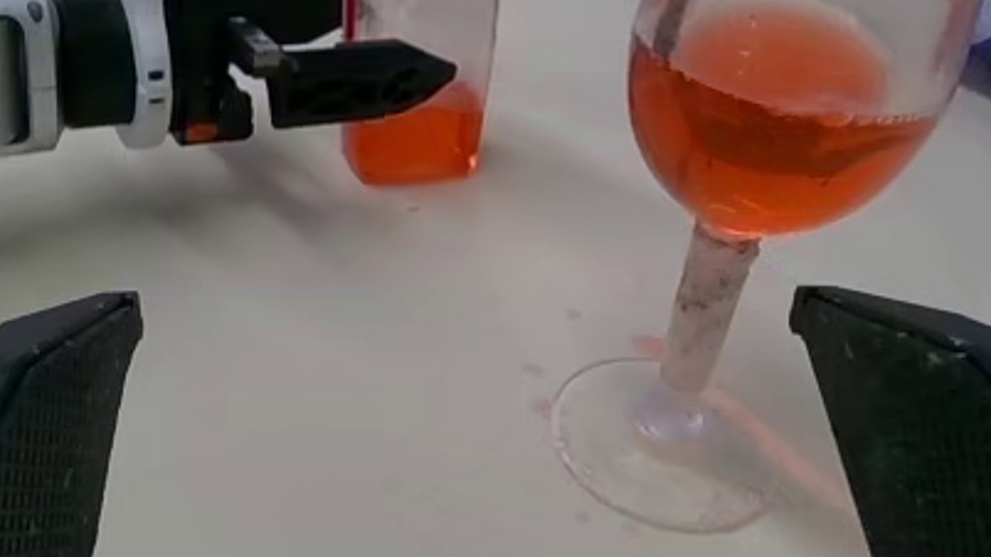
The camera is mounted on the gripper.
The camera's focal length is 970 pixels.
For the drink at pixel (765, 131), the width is 5.4 cm.
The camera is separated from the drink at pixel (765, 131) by 20.3 cm.
